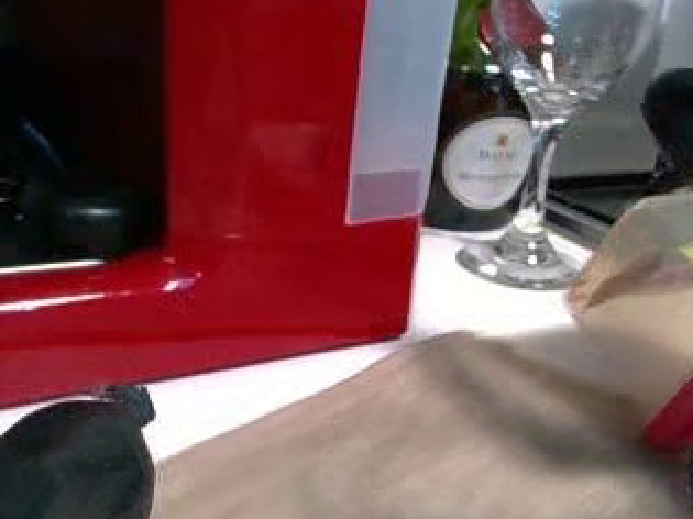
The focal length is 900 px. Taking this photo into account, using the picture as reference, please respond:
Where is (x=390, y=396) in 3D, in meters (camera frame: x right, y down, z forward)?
(0.015, 0.048, 0.310)

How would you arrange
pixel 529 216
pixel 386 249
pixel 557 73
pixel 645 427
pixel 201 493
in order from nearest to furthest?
1. pixel 201 493
2. pixel 645 427
3. pixel 386 249
4. pixel 557 73
5. pixel 529 216

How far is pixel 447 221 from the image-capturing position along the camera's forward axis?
0.497 meters

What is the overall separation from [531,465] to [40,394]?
0.162 metres

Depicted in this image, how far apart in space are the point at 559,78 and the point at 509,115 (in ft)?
0.200

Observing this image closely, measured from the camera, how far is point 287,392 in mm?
315

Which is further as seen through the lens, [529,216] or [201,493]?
[529,216]

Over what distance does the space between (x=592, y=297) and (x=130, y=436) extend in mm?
262

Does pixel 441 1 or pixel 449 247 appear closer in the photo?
pixel 441 1

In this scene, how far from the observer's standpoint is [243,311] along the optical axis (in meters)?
0.323

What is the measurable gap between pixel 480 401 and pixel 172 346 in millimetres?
110

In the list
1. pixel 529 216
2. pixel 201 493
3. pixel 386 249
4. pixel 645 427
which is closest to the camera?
pixel 201 493

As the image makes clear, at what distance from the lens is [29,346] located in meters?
0.286

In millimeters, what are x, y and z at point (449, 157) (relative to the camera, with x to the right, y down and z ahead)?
(55, -53, 483)

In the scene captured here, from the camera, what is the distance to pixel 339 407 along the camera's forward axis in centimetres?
30.2

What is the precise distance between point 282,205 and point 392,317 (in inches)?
2.90

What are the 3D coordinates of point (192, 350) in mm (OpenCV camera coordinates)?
(-55, 33, 319)

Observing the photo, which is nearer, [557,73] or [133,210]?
[133,210]

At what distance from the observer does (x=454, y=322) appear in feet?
1.264

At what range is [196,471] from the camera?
26.2 cm

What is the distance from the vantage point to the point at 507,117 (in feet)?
1.517

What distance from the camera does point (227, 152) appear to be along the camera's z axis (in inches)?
11.75
